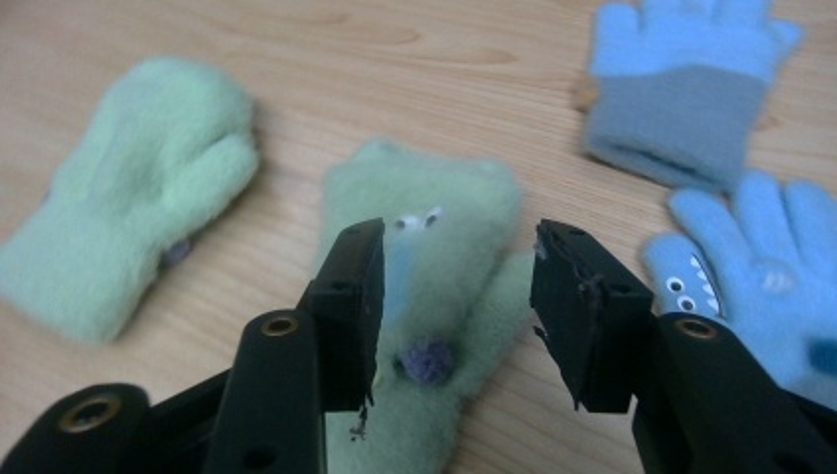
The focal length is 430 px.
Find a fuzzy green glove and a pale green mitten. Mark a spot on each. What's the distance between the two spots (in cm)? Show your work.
Fuzzy green glove: at (445, 202), depth ≈ 13.9 cm
Pale green mitten: at (154, 172), depth ≈ 15.6 cm
Offset across the image ≈ 10.6 cm
Depth offset = 15.6 - 13.9 = 1.7 cm
Total distance = √(offset across the image² + depth offset²) = √(10.6² + 1.7²) = 10.7 cm
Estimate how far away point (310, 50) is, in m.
0.218
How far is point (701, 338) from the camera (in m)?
0.063
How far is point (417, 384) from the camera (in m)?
0.124
